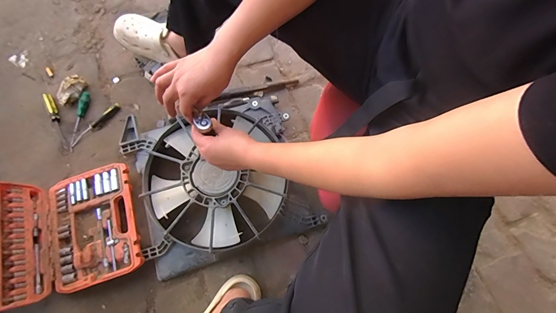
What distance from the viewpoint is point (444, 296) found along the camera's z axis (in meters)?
0.273

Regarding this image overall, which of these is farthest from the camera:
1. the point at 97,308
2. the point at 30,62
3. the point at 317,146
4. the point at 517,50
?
the point at 30,62

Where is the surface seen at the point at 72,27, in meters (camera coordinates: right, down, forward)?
(-0.610, -0.383, 0.869)

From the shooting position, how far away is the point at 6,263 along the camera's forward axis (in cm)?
57.3

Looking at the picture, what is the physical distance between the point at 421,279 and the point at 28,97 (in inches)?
39.08

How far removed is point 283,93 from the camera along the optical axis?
821mm

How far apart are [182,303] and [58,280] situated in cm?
26.9

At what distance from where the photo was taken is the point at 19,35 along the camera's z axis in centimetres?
85.5

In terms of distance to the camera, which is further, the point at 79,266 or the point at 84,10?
the point at 84,10

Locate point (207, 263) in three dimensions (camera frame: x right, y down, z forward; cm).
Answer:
(-15.6, 23.7, 65.0)

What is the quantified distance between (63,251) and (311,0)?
710 mm

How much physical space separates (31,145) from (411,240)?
0.907 metres

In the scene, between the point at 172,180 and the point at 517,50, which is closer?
the point at 517,50

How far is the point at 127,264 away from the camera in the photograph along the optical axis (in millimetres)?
623

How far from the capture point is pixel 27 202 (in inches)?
25.48

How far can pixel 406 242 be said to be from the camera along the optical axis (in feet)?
0.927

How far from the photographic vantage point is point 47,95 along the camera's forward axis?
0.773 meters

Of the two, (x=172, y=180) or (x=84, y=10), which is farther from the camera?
(x=84, y=10)

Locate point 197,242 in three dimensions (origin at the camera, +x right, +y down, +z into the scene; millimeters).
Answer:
(-179, 190, 650)

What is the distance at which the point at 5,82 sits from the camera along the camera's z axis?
2.650 ft

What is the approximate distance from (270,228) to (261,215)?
44mm

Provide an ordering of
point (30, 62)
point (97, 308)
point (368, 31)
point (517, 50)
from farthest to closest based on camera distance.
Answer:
1. point (30, 62)
2. point (97, 308)
3. point (368, 31)
4. point (517, 50)

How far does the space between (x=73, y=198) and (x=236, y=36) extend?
0.561m
